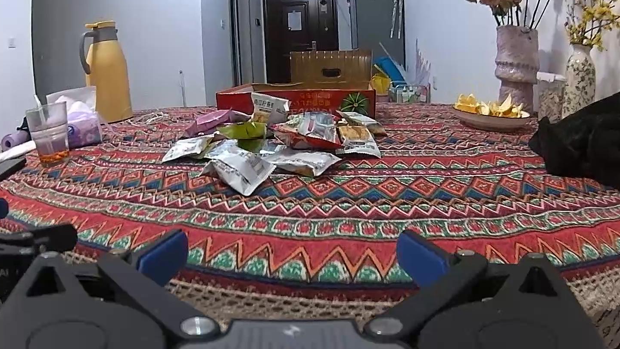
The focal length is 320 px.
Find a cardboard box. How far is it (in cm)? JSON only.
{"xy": [303, 99], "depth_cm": 62.3}
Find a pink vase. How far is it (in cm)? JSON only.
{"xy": [516, 42], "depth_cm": 63.4}
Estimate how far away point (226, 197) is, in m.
0.32
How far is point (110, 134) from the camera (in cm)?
67.7
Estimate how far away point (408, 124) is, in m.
0.62
